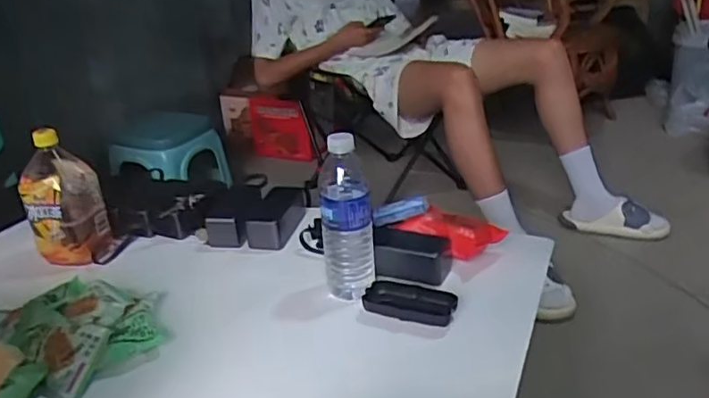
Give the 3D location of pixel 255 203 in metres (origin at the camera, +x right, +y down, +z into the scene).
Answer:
(-0.166, 0.007, 1.036)

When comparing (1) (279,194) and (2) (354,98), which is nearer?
(1) (279,194)

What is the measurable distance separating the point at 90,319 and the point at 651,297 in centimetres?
158.1

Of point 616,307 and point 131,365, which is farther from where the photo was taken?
point 616,307

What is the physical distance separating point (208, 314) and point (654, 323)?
143.4 cm

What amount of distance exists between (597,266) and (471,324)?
1.219 m

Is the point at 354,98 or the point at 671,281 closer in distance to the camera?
the point at 671,281

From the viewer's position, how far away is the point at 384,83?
6.048ft

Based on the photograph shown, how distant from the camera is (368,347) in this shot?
0.714 metres

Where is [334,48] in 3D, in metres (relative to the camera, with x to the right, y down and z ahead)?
(-0.070, -0.526, 2.151)

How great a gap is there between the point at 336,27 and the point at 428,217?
1.643 metres

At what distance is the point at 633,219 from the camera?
1861mm

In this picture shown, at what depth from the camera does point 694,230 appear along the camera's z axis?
1.886 metres

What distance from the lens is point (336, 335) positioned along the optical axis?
28.87 inches

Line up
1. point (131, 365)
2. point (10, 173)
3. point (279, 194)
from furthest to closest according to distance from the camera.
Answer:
point (10, 173), point (279, 194), point (131, 365)

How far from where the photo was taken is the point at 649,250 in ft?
6.011

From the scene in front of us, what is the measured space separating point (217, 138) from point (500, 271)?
1.463 m

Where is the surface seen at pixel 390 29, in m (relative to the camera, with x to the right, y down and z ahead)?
(0.132, -0.617, 2.240)

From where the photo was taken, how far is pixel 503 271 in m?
0.831

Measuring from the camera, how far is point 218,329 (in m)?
0.744

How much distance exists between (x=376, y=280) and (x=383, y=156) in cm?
170.7

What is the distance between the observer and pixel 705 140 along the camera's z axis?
2.516m

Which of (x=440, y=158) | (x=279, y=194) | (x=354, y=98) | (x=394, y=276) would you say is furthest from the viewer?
(x=440, y=158)
